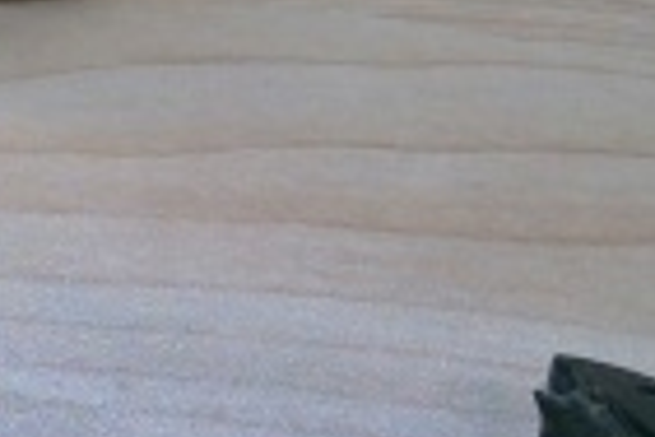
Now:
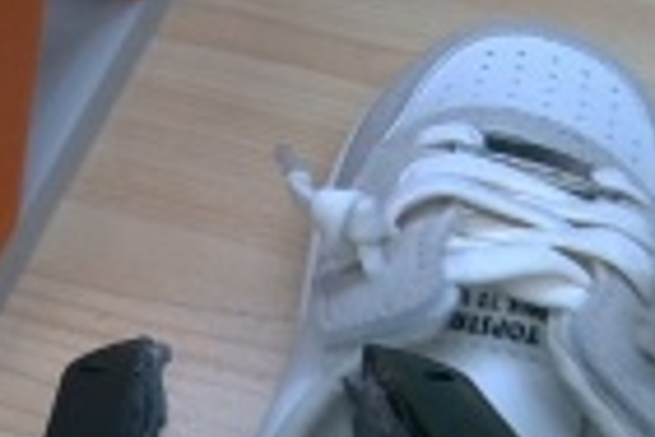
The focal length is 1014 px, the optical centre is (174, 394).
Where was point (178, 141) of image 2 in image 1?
out of view
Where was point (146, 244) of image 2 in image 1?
out of view
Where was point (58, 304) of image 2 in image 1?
out of view
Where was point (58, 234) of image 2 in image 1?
out of view
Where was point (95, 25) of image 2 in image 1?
out of view
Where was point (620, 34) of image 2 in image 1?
out of view
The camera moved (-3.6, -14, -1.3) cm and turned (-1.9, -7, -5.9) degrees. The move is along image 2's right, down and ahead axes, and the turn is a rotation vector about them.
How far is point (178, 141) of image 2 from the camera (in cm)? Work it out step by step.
In image 1: out of view, so can't triangulate
Estimated depth: about 23.3 cm
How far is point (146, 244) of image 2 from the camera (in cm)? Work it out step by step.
In image 1: out of view, so can't triangulate
Estimated depth: about 22.0 cm
